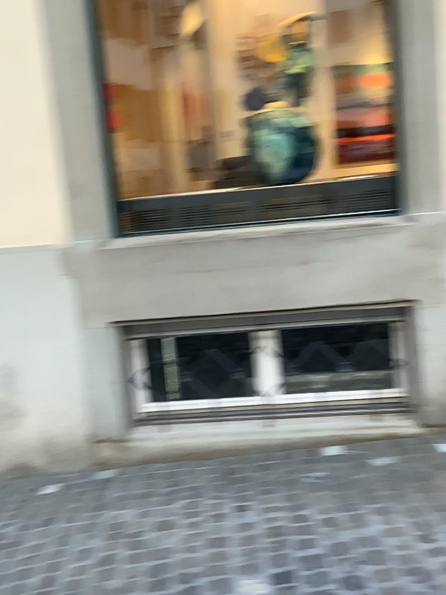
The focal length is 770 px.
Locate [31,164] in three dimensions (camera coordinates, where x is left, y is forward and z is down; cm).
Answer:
(94, 375, -65)

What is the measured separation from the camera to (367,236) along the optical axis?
3.68m

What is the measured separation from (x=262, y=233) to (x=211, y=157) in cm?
61

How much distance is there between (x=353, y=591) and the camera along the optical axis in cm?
248

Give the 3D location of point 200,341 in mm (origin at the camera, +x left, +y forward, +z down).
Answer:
(117, 4098, 236)

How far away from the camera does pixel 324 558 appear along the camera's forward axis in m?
2.71

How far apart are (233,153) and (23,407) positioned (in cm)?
171

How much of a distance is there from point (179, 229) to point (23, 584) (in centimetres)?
189

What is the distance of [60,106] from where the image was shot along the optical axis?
374 centimetres

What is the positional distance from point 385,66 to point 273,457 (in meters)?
1.94

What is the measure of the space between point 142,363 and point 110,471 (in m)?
0.58

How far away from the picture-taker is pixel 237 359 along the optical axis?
4096 millimetres

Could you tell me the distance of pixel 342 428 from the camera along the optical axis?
388 centimetres

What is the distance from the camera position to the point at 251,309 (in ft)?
12.5

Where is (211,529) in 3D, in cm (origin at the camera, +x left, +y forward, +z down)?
(4, 306, 92)

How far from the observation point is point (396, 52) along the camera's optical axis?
11.6 ft

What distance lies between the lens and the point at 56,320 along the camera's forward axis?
3.87 metres
